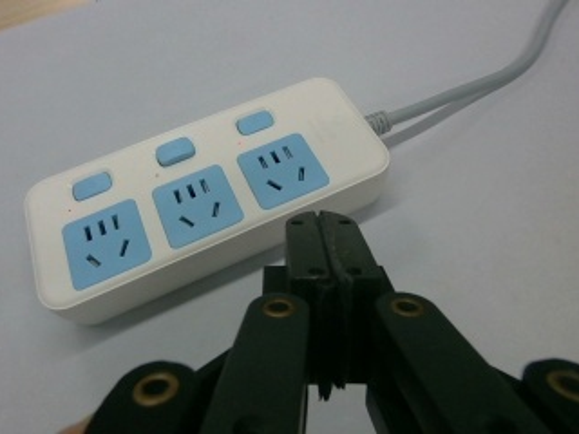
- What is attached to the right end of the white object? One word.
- Cable
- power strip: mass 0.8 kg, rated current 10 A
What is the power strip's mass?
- 0.8 kg
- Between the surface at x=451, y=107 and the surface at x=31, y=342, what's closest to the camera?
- The surface at x=31, y=342 is closer to the camera.
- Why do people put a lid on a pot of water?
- So it boils faster
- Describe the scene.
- A white power strip with three blue socket panels and three blue switches lies on a pale surface. A grey cable runs from its right end toward the top right. The black gripper reaches in from the bottom of the view.
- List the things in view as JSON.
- ["power strip", "grey cable", "black gripper", "pale surface"]
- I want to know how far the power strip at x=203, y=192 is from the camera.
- About 7.0 inches from the camera.
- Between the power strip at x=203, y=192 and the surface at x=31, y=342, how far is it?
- Just about 4.2 inches.
